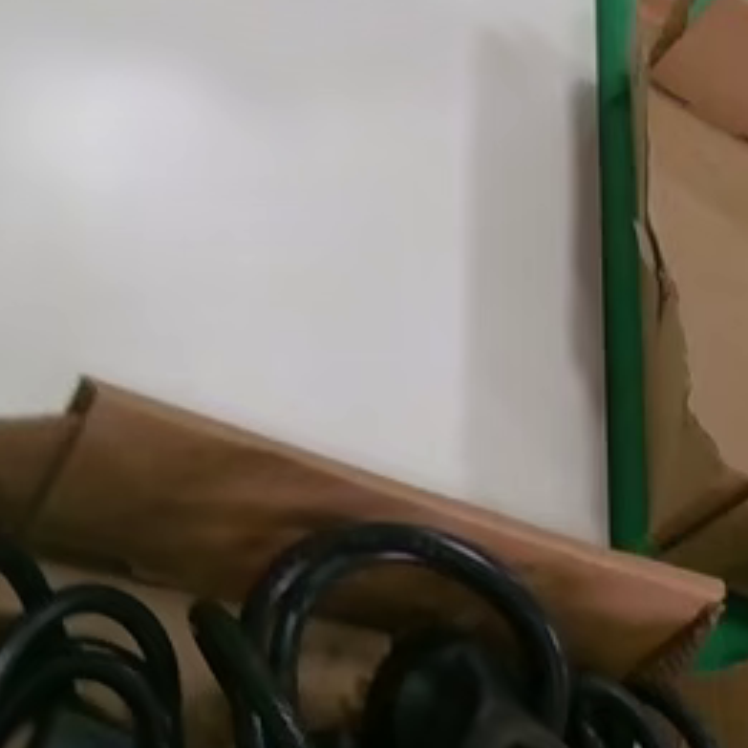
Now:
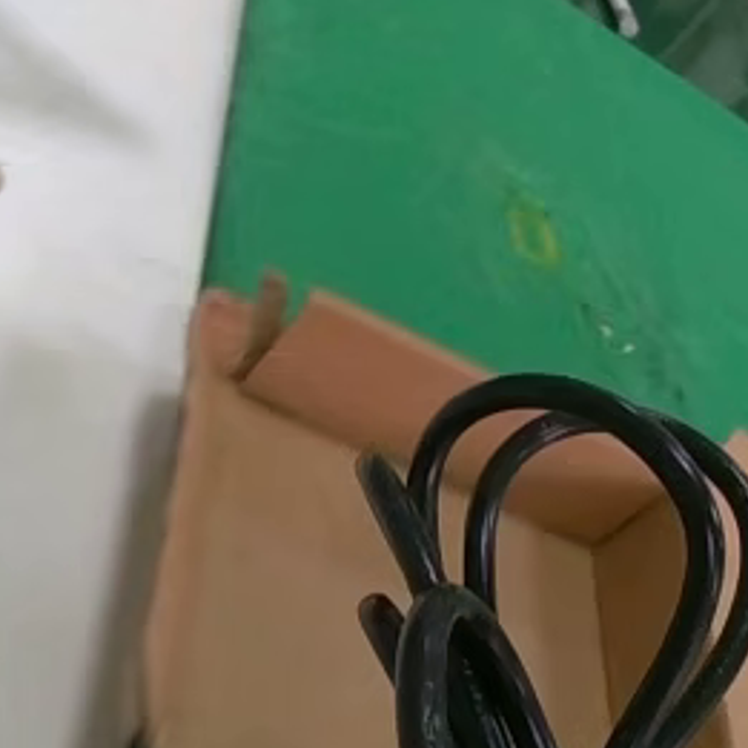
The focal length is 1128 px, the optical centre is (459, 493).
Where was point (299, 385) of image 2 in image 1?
[696, 74]
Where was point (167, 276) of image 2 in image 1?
out of view
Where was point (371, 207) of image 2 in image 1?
out of view
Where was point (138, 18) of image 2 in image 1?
out of view
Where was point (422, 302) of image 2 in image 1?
out of view
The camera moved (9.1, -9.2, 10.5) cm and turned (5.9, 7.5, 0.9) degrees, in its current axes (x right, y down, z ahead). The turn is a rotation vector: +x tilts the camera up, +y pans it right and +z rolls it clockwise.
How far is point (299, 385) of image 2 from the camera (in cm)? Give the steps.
Match in image 1: (696, 74)
Lens distortion: small
Without the rotation = (696, 74) rotated by (-5.9, -7.5, -0.9) degrees = (535, 206)
Shift in x = 535 - 299 = 236 px
Pixels from centre = 535 - 459 = 76 px
Depth = (focal length * move right - pixels from centre * move ahead) / shift = (1128 * 9.1 - 76 * 10.5) / 236 = (10264.8 - 798) / 236 = 9466.8 / 236 = 40.1 cm
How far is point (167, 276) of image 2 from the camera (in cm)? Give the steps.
Match in image 1: out of view, so can't triangulate
Depth: about 42.4 cm
